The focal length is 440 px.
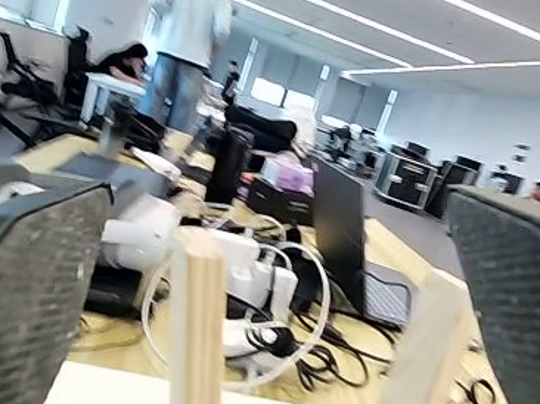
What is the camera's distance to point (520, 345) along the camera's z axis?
7.0cm

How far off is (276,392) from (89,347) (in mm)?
213

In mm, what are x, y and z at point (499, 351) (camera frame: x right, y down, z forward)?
(39, 25, 76)

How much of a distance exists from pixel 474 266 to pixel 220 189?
1.133 metres

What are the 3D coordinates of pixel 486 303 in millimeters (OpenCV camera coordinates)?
(39, 18, 80)

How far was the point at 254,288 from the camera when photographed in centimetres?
61.8

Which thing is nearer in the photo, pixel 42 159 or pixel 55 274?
pixel 55 274

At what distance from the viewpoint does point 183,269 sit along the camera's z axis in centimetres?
17.9

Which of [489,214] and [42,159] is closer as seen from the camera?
[489,214]

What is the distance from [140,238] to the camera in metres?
0.577

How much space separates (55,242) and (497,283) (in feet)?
0.247

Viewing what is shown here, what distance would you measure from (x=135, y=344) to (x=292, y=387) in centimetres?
19.2

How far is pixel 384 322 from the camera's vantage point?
79.9cm

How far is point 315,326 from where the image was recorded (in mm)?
711

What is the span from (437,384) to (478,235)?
0.707 ft

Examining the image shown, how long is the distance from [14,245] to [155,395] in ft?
1.400

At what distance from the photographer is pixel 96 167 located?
1.179 metres

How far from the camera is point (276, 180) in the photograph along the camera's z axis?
1300mm

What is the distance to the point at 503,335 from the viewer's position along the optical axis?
0.245ft

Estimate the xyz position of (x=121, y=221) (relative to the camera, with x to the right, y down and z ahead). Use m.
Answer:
(-0.189, 0.025, 0.576)
